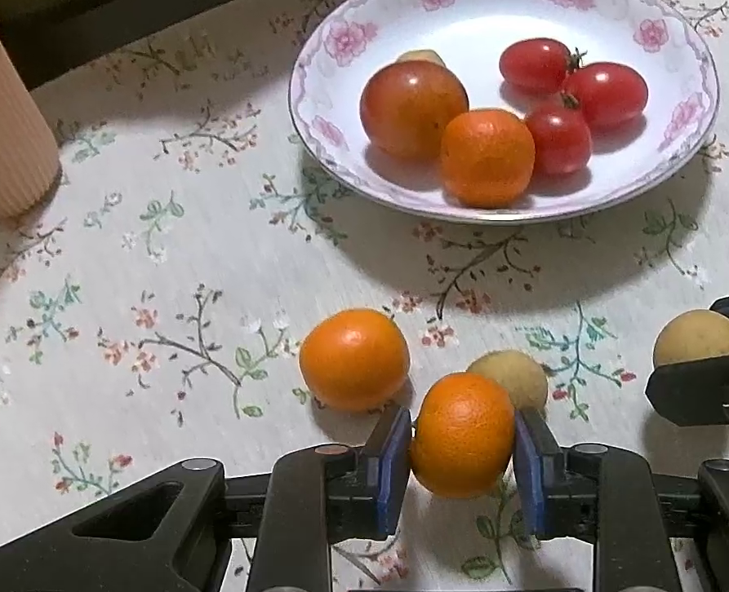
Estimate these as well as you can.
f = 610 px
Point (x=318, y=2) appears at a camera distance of 31.5 centimetres.
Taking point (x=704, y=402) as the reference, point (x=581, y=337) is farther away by 6.5 centimetres.
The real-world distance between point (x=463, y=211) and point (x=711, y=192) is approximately 10.9 centimetres.
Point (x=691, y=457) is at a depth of 16.5 centimetres.
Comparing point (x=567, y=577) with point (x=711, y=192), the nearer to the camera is point (x=567, y=577).
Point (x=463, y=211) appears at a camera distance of 19.2 centimetres.
